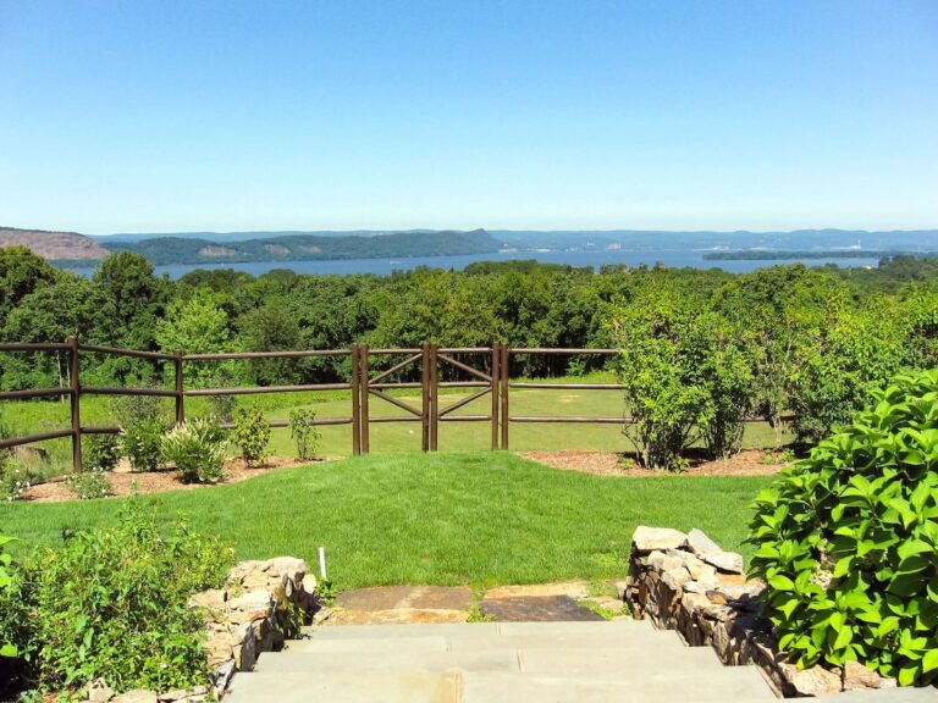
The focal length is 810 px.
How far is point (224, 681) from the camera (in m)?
3.080
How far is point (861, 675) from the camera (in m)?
2.742
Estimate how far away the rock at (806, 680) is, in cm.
281.8
